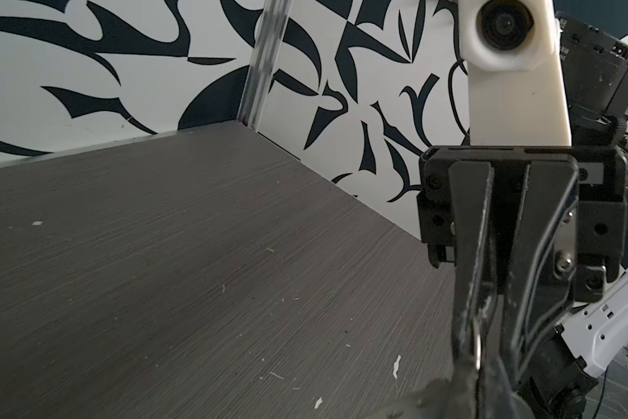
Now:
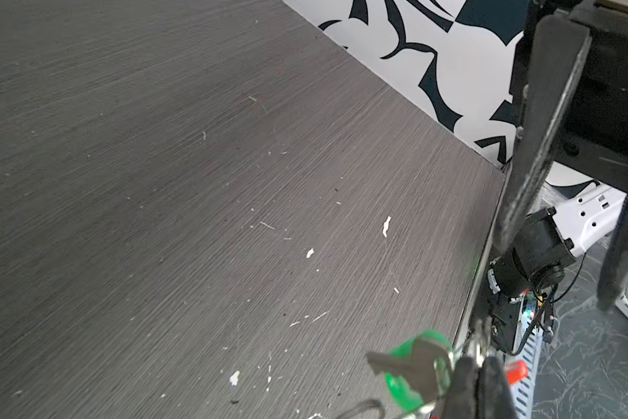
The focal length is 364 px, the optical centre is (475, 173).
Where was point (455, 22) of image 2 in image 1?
hidden
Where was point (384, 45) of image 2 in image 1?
[391, 190]
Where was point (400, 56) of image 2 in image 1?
[405, 197]
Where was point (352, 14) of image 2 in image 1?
[362, 166]
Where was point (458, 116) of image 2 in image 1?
hidden
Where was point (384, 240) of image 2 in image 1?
[395, 382]
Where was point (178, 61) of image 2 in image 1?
[207, 223]
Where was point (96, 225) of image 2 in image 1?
[110, 389]
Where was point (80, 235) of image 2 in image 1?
[93, 401]
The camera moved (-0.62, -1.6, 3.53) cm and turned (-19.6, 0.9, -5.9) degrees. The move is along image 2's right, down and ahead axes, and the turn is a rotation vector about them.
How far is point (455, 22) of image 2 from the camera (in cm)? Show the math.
Match in image 1: hidden, so can't triangulate
Depth by eye ~ 69.9 cm
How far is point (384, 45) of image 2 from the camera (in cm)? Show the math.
Match in image 1: (391, 190)
Lens distortion: small, but non-square pixels can throw off triangulation
Depth by eye ~ 76.2 cm
